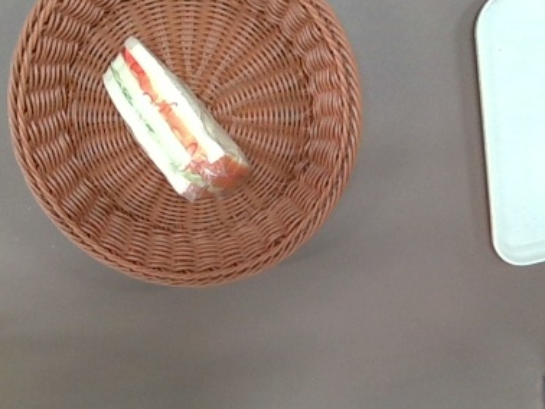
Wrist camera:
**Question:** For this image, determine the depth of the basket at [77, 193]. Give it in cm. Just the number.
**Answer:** 50.6

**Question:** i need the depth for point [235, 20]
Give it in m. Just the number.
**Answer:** 0.494

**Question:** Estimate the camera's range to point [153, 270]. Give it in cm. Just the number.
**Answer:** 50.4

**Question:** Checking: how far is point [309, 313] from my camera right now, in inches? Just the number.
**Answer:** 23.0

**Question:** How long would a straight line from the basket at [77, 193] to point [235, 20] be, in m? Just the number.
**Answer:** 0.207

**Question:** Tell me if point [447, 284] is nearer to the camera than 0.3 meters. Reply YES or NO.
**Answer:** NO

